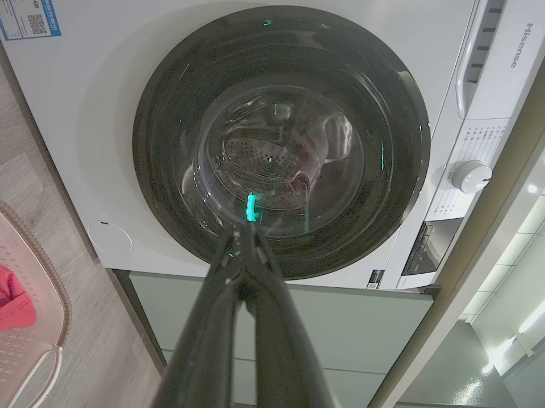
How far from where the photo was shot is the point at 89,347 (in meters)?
0.705

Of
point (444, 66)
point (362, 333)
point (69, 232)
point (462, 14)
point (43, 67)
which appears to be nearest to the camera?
point (462, 14)

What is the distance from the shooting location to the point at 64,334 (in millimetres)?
416

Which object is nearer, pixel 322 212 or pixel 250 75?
pixel 250 75

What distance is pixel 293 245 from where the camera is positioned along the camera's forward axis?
576 millimetres

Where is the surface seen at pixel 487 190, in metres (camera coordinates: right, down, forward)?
(0.382, -0.024, 0.514)

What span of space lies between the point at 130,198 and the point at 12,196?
0.674 feet

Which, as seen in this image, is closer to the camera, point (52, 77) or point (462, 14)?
point (462, 14)

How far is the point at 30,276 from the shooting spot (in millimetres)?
391

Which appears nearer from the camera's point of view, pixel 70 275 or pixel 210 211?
pixel 210 211

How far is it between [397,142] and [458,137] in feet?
0.305

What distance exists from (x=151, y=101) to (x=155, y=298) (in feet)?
1.945

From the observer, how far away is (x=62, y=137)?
0.486m

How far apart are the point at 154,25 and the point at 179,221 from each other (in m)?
0.331

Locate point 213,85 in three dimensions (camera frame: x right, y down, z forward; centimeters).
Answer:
(-8.7, -17.6, 40.3)

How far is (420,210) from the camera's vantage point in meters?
0.517

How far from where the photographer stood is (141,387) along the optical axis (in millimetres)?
1011

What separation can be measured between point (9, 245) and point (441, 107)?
0.642 m

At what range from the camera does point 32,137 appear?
0.495 m

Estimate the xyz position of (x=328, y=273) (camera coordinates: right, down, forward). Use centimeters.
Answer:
(12.6, 15.8, 64.2)

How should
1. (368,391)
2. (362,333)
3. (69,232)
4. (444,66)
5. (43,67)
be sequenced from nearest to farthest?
(444,66), (43,67), (69,232), (362,333), (368,391)

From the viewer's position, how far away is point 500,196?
19.37 inches

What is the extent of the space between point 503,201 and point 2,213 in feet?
2.469
